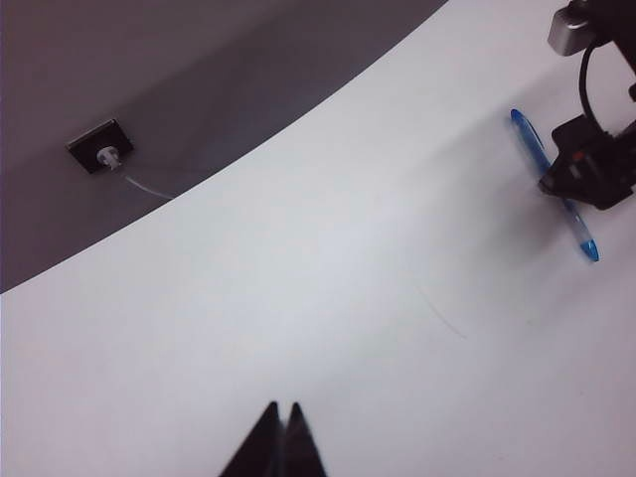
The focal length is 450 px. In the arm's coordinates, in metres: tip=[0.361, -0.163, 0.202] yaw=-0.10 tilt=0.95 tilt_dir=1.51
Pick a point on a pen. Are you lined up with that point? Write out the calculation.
Pen: pixel (583, 238)
Where the gripper would land if lowered vertically: (330, 444)
Gap right in the picture ≈ 0.211 m
Gap up in the picture ≈ 0.162 m
Picture right, in the arm's axes = (cos(yaw), sin(yaw)) = (cos(-0.10), sin(-0.10)) = (0.995, -0.100)
Picture up, in the arm's axes = (-sin(yaw), cos(yaw)) = (0.100, 0.995)
Move = gap right × picture right + gap up × picture up = 0.211 × (0.995, -0.100) + 0.162 × (0.100, 0.995) = (0.226, 0.140) m
Target = tip + move = (0.361, -0.163) + (0.226, 0.140) = (0.587, -0.023) m
Distance to move = √(0.226² + 0.140²) = 0.266 m
Lined up (within 0.02 m)? 0.266 ≥ 0.02, so no
